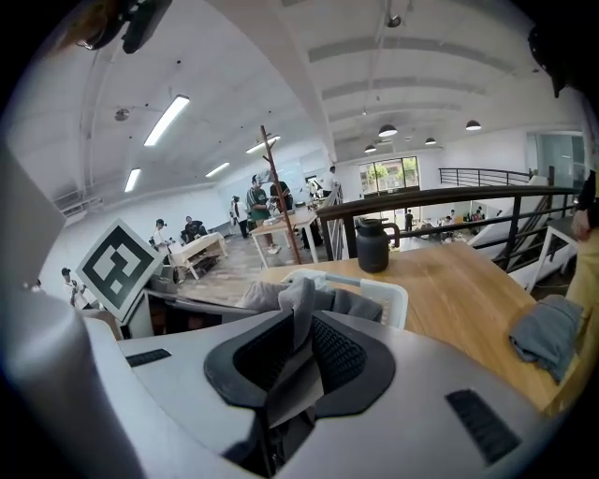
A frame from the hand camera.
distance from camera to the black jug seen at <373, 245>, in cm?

It's about 50.4 cm away.

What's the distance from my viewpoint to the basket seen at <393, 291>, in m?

I'd say 0.204 m.

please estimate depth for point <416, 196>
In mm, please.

609 mm from the camera.

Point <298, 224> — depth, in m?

It's roughly 1.763 m from the lens.

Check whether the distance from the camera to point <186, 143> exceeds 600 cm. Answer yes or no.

No.

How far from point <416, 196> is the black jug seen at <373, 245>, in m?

They're about 0.430 m apart.

